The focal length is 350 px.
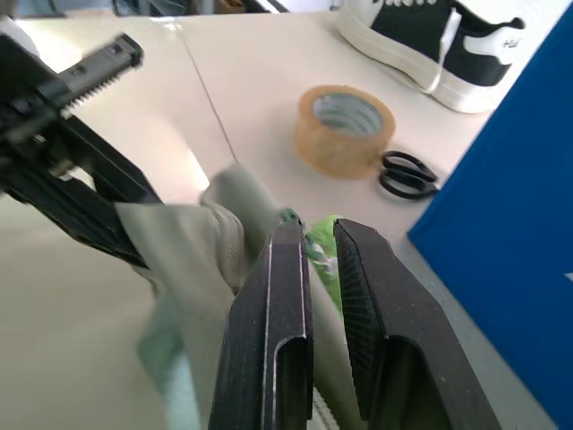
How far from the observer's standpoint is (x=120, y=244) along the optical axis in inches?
5.05

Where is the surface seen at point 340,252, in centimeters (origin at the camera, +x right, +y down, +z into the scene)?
(1.4, 1.0, 8.8)

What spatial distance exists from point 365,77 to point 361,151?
0.203m

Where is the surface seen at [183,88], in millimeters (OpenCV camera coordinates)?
(-115, -145, 405)

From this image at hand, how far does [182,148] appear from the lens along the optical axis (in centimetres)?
34.5

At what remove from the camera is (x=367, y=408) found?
64 millimetres

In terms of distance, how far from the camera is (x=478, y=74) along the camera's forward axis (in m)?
0.432

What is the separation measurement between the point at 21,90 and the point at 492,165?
252mm

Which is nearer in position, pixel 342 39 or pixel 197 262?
pixel 197 262

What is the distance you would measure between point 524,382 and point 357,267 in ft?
0.877

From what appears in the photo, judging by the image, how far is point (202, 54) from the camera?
457 millimetres

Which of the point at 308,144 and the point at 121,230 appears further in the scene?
the point at 308,144

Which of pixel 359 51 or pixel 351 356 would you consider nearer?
pixel 351 356

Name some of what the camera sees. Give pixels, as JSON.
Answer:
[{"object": "fuzzy keychain", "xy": [322, 252]}]

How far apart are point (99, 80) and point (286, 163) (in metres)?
0.227

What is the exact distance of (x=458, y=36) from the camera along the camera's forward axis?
0.421 m

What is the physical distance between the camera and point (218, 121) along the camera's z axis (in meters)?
0.379

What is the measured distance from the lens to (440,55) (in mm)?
440
